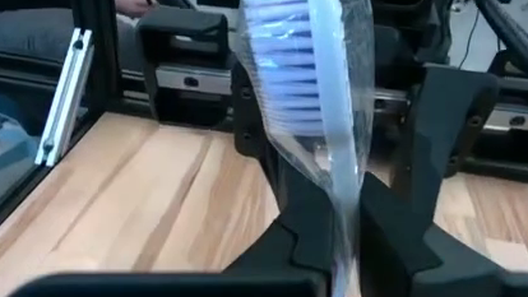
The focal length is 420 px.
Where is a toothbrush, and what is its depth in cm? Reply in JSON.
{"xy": [292, 9], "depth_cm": 8.4}
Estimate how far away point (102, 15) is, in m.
0.450
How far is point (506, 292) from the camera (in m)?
0.036
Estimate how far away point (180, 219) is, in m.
0.394
